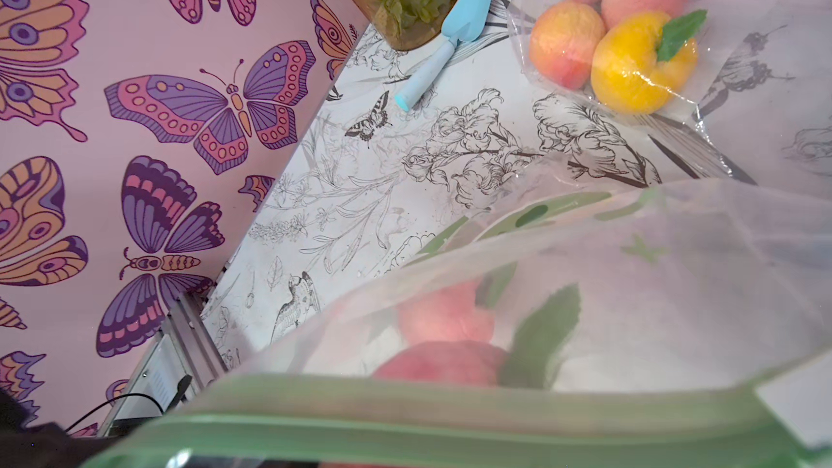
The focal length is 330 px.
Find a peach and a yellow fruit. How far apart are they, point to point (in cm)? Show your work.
Peach: pixel (569, 30), depth ≈ 28.3 cm
Yellow fruit: pixel (637, 83), depth ≈ 25.4 cm
Offset across the image ≈ 7.1 cm
Depth offset = 28.3 - 25.4 = 2.9 cm
Total distance = √(offset across the image² + depth offset²) = √(7.1² + 2.9²) = 7.7 cm
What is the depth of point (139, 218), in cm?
50.8
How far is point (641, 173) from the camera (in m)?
0.284
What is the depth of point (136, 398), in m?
0.562
